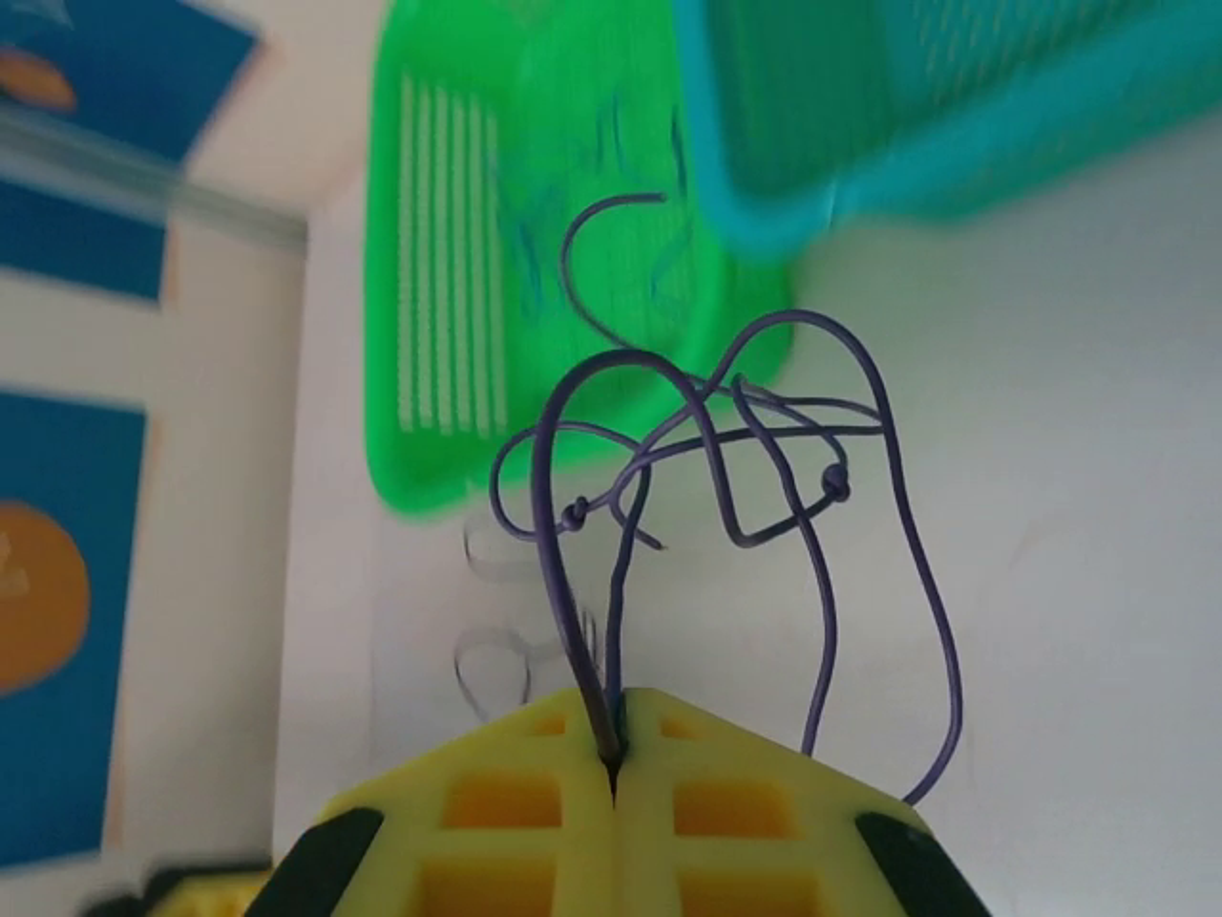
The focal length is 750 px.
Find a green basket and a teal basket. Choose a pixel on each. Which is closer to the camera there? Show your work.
Green basket: pixel (524, 113), depth ~ 52.6 cm
Teal basket: pixel (833, 109), depth ~ 29.7 cm
Compare the depths: 29.7 < 52.6
Closer: teal basket
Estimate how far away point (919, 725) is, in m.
0.279
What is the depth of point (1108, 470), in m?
0.244
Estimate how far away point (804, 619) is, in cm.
31.9
